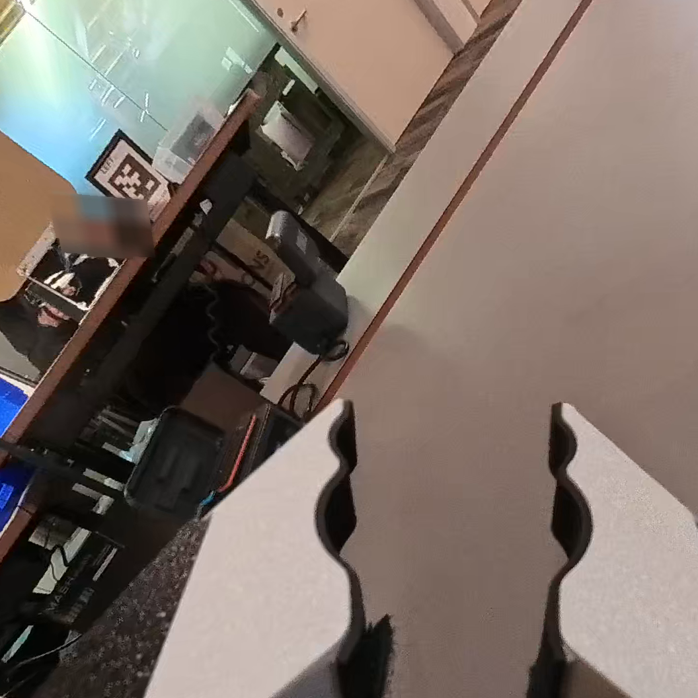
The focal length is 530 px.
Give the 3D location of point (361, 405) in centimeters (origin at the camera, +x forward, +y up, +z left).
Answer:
(36.3, -4.1, -1.0)

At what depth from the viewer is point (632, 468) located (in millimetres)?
95

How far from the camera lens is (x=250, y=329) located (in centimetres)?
216.0

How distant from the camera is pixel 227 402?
0.499 m

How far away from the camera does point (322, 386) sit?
17.45 inches

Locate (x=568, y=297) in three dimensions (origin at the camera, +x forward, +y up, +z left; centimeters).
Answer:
(25.3, 2.4, -10.6)

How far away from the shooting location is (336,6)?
409.8 centimetres

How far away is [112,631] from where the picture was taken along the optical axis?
74 millimetres

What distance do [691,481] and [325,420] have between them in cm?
11.3

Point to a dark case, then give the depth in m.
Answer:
[176, 466], 0.348 m

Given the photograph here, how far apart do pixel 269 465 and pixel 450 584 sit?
126 millimetres

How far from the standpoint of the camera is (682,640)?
0.058 meters

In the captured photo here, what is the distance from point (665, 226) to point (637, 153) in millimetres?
75

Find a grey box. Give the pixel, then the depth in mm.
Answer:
[300, 271], 457 mm

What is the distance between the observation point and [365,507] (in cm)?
28.2
